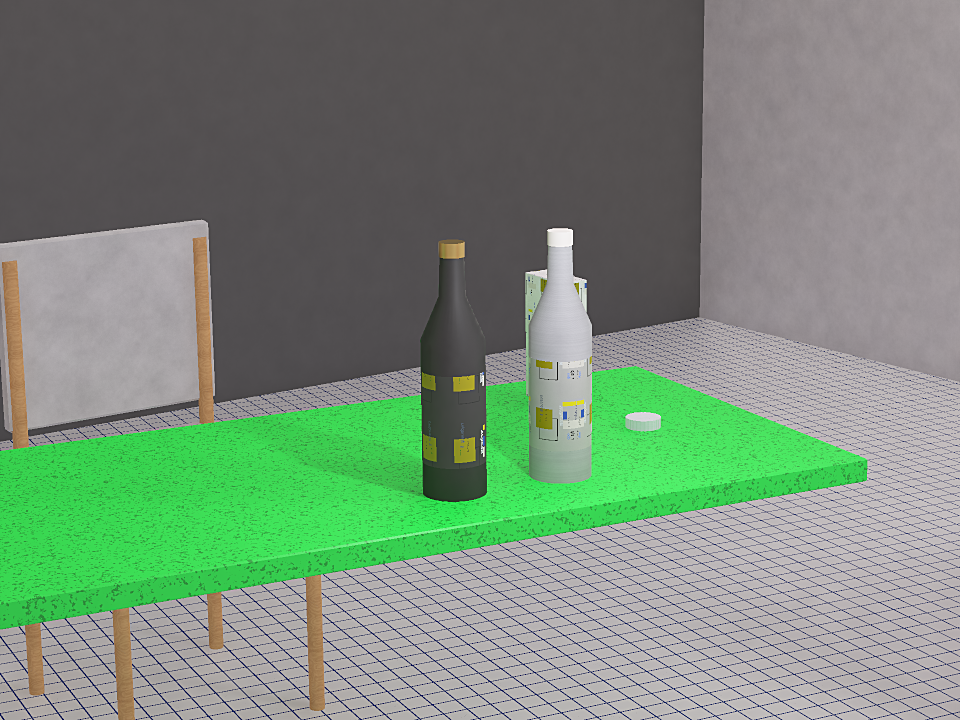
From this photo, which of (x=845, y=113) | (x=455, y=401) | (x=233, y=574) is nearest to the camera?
(x=233, y=574)

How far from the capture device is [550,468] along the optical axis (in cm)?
244.9

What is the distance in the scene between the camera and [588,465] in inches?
97.10

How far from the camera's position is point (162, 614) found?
166.01 inches

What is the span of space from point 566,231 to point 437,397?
0.825 ft

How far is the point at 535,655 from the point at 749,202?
2.999 m

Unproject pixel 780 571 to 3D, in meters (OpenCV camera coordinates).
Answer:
(0.652, 0.459, 4.435)

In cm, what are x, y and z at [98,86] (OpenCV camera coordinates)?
(-102.4, -73.4, 548.9)

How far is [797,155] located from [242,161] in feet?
5.916

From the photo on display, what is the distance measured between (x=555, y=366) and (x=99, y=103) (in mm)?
3350

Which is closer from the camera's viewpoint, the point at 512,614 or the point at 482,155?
the point at 512,614

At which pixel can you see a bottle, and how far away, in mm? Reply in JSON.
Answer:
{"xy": [560, 373], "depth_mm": 2419}

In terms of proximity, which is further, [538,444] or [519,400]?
[519,400]

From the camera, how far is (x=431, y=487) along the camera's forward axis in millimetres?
2392

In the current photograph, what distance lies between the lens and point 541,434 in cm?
244.5

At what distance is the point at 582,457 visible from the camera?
2.454 meters

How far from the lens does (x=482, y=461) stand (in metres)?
2.393

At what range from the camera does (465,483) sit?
7.814 ft
